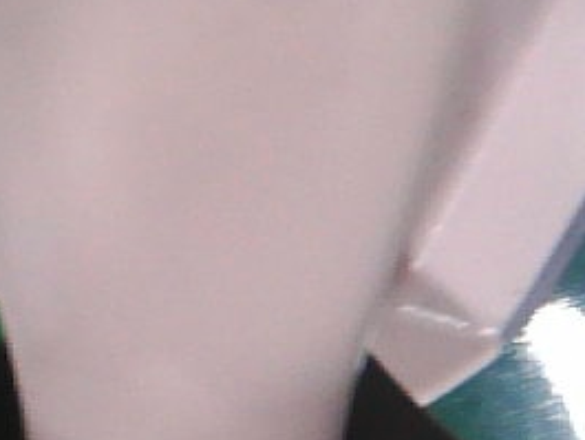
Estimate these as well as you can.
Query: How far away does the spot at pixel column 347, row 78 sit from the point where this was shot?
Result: 7.6 centimeters
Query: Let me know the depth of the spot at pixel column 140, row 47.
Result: 7.2 centimeters
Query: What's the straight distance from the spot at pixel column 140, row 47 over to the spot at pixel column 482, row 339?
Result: 12.9 centimeters
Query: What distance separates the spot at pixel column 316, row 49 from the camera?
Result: 7.4 centimeters
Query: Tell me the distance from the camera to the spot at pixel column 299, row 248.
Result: 8.1 centimeters
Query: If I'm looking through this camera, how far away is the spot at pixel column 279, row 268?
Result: 8.1 centimeters
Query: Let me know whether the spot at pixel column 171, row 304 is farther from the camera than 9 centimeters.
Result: yes
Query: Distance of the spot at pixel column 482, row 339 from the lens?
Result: 19.0 centimeters
